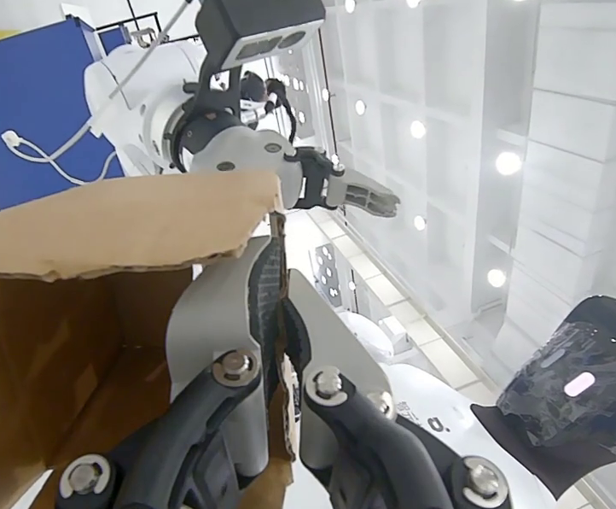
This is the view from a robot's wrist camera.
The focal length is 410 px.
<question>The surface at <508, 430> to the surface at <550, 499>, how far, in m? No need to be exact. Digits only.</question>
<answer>0.09</answer>
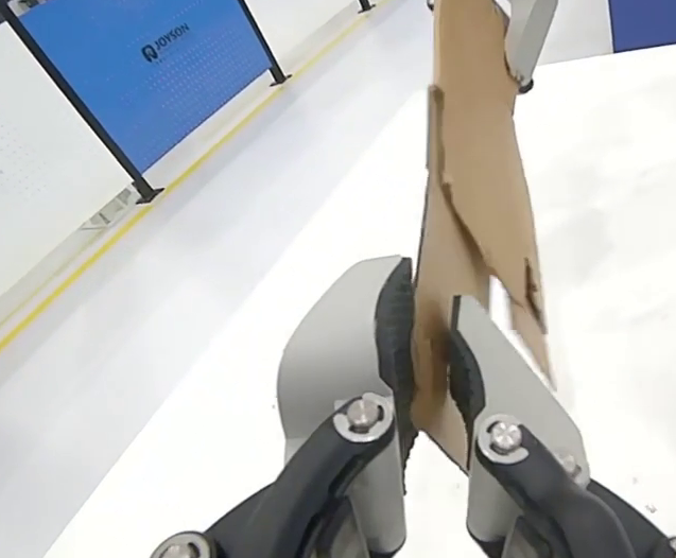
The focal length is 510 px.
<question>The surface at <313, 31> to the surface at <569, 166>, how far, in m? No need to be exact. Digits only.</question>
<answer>4.19</answer>
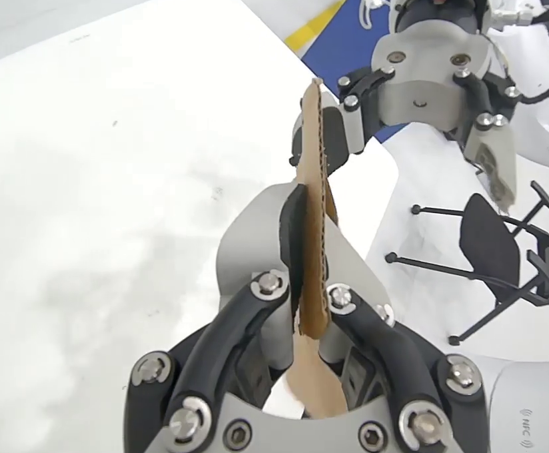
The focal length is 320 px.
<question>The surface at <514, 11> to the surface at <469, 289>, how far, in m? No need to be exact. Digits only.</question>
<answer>2.08</answer>
